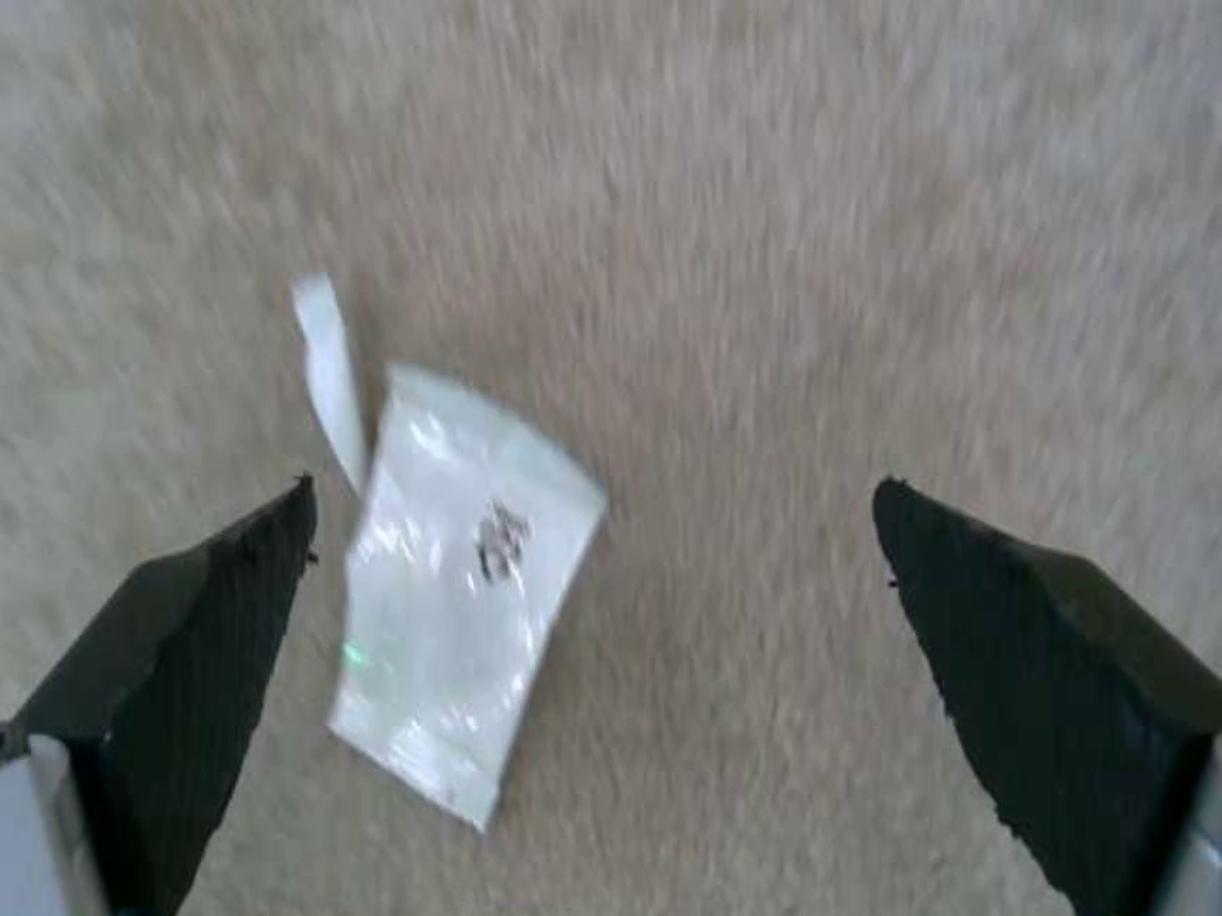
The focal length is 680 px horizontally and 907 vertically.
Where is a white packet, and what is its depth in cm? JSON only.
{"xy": [482, 515], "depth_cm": 17.6}
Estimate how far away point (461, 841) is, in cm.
18.2
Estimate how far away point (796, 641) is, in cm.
18.0
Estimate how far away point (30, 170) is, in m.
0.20
